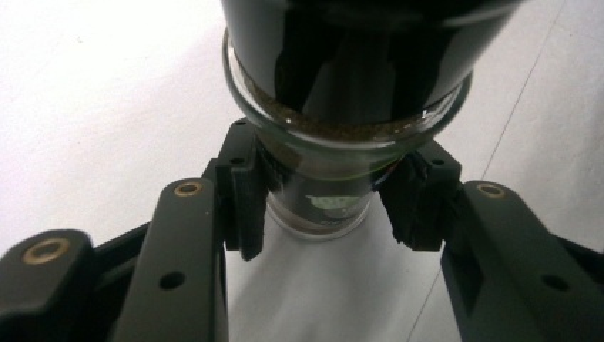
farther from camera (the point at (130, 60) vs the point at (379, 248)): the point at (130, 60)
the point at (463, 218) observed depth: 5 centimeters
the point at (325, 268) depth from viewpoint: 11 centimeters
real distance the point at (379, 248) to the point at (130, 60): 14 centimeters
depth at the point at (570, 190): 13 centimeters
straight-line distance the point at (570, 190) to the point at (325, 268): 11 centimeters
